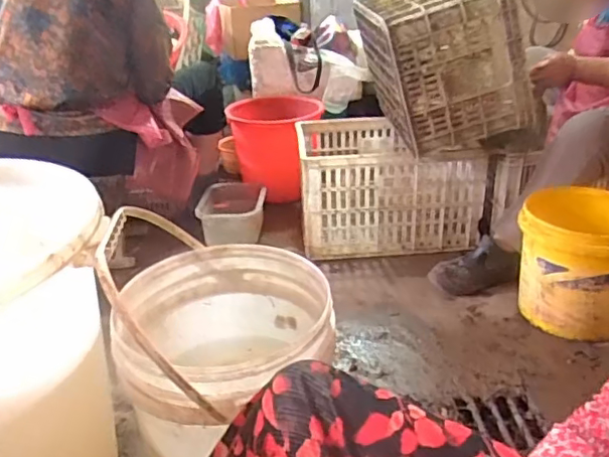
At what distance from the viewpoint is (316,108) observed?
2054 millimetres

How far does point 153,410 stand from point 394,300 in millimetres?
859

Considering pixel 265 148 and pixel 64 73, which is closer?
pixel 64 73

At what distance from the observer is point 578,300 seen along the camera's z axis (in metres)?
1.243

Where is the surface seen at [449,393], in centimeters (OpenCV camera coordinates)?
(28.8, 32.6, 117.4)

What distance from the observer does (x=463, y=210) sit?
5.575 feet

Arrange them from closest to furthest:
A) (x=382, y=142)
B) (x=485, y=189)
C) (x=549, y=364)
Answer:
(x=549, y=364), (x=485, y=189), (x=382, y=142)

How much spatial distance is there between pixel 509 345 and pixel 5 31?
1398mm

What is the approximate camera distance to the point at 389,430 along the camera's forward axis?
1.771 feet

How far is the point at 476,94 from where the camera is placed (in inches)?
53.70

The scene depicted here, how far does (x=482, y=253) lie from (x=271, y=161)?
0.843 m

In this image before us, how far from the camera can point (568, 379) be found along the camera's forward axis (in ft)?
3.769

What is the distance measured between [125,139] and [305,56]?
868 millimetres

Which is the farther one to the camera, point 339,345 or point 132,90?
point 132,90

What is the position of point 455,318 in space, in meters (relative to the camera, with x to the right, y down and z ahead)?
(0.362, 0.216, 1.415)

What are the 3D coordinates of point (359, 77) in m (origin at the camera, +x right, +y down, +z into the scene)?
(0.198, -0.542, 2.094)

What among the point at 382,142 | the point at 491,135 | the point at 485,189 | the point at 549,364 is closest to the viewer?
the point at 549,364

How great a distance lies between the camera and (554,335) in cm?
130.9

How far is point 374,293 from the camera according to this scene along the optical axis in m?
1.525

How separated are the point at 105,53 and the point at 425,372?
1.075 meters

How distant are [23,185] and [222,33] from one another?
181.7 centimetres

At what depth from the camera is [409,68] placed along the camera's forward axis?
1.332 meters

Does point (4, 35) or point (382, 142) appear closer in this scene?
point (4, 35)
